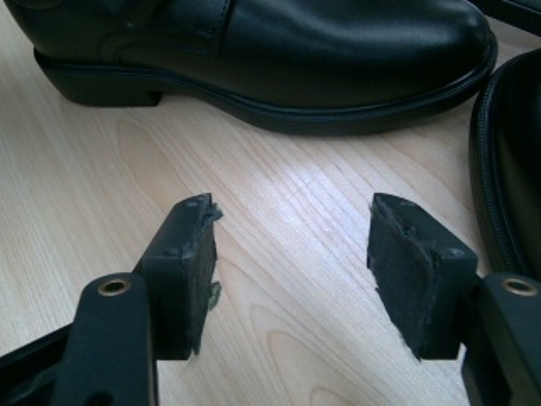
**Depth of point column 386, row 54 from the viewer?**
About 17.3 cm from the camera.

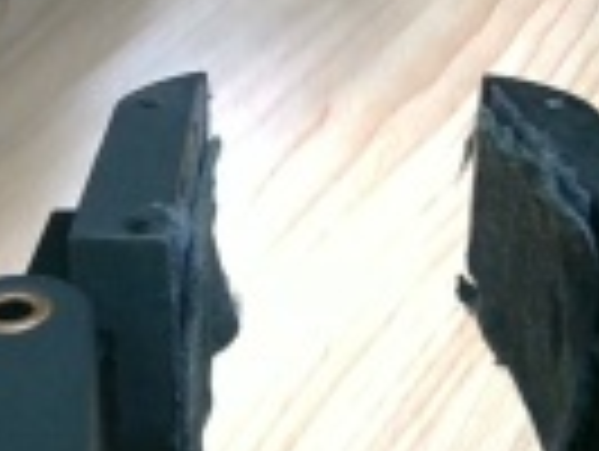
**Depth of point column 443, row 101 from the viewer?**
About 32.6 cm from the camera.

